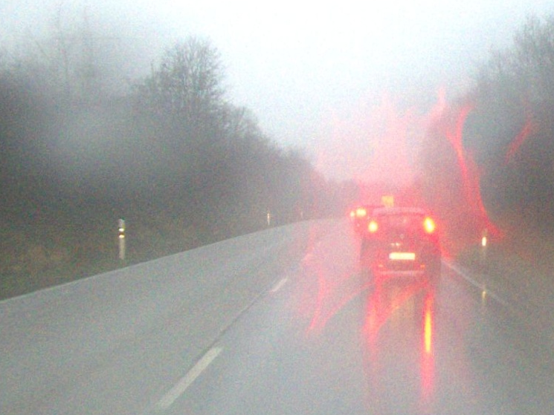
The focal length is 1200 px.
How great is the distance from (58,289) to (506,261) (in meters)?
13.0

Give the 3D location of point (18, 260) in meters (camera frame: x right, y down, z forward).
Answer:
(-6.38, 1.27, 30.59)

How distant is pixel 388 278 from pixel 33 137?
17117mm

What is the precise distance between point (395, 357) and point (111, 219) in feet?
33.4

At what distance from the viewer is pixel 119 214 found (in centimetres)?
3110

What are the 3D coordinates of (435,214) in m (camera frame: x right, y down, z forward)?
(3.16, 0.13, 23.78)

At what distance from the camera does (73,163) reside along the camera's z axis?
42551mm

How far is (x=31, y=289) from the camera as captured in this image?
843 inches

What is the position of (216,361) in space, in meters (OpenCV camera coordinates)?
(-0.59, 1.44, 11.86)

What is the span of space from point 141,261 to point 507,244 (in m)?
9.38

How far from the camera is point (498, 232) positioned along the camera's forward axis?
30.6m

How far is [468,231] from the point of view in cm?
3069

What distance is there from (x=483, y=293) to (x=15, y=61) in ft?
61.8

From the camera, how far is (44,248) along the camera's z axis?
32632mm

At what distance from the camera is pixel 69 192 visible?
4340 cm

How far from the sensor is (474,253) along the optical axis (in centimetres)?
3057

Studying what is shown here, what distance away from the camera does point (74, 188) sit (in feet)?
143

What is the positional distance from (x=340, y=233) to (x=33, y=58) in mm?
20106
